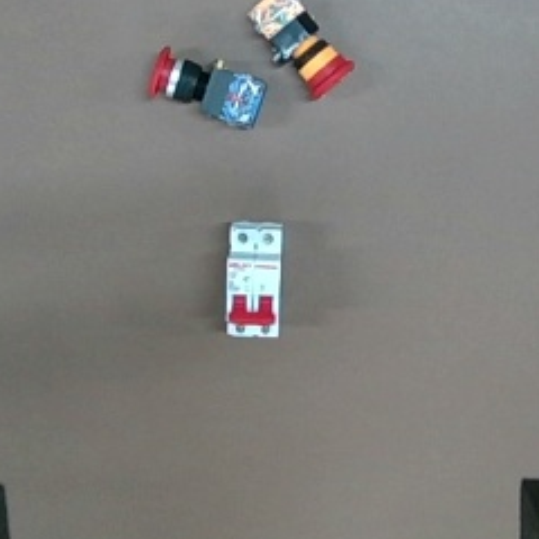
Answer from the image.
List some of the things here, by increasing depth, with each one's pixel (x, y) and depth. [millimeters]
- small toy figure: [254, 263], 578 mm
- small toy figure: [230, 97], 597 mm

